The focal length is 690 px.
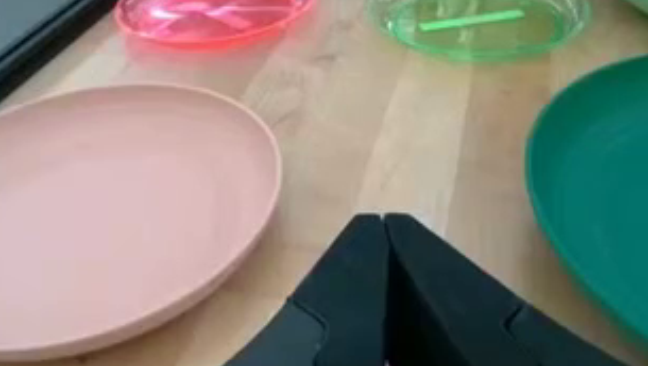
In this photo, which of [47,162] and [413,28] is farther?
[413,28]

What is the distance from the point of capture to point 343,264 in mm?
87

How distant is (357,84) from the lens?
0.461 meters

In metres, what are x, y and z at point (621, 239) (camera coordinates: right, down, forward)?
(0.134, 0.025, 0.313)

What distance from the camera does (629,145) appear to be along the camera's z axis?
0.364 meters

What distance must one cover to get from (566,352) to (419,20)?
19.38 inches

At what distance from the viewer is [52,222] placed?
366 mm

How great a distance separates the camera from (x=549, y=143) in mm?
341

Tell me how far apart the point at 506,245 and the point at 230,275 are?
13.1 centimetres

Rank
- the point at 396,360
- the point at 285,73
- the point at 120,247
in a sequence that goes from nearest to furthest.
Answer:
1. the point at 396,360
2. the point at 120,247
3. the point at 285,73

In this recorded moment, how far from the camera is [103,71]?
498 millimetres

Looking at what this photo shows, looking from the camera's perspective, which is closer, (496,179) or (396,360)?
(396,360)

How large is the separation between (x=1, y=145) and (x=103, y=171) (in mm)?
73

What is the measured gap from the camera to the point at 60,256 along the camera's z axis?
0.344 metres

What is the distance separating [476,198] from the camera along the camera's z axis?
0.360m

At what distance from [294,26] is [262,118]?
0.134 metres

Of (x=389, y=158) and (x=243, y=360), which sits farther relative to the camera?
(x=389, y=158)

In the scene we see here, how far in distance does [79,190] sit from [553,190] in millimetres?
253

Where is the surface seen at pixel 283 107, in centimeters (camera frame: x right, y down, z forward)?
(-2.6, -4.9, 44.5)

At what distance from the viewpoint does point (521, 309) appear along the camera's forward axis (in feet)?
0.245

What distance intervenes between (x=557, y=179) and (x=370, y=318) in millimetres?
284

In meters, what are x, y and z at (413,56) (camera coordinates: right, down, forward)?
(0.063, -0.090, 0.487)

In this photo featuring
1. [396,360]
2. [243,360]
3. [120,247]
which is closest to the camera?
[243,360]
